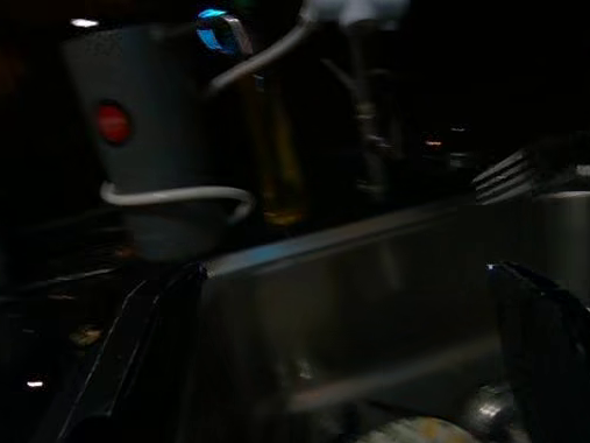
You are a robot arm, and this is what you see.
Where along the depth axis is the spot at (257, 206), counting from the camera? roughly 56.7 centimetres
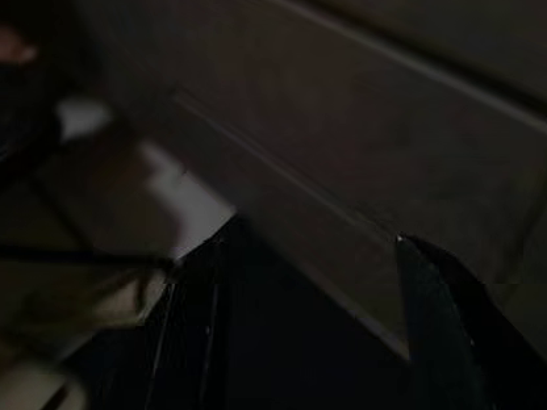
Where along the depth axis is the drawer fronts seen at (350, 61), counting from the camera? roughly 38.9 centimetres
